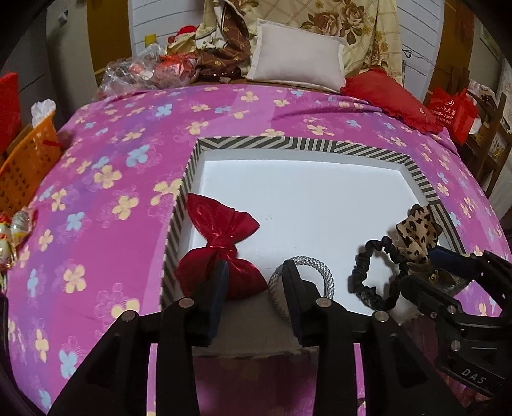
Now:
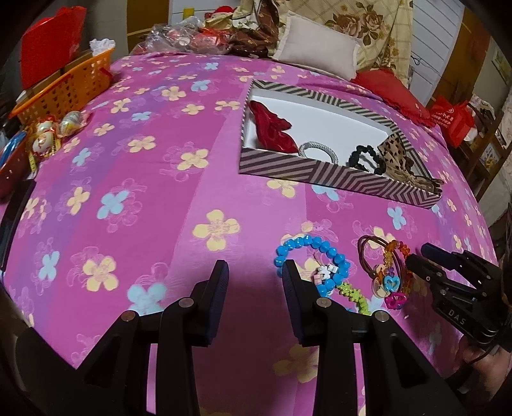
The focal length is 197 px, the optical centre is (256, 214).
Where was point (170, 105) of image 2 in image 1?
[103, 198]
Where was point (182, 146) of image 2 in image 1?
[110, 292]
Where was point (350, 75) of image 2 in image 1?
[338, 83]
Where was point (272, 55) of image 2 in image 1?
[246, 74]
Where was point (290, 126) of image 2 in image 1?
[256, 228]
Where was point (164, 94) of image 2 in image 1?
[96, 179]
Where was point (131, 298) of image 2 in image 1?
out of view
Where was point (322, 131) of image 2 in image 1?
[311, 215]
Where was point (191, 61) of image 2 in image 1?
[146, 105]
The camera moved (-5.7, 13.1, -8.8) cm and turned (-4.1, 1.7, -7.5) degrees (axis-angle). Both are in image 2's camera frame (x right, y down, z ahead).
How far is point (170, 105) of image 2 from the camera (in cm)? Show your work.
In image 1: (103, 198)
Lens distortion: too large to triangulate
Estimated depth ≈ 28.6 cm
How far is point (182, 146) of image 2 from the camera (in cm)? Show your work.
In image 1: (110, 292)
Lens distortion: too large to triangulate
Estimated depth ≈ 22.8 cm
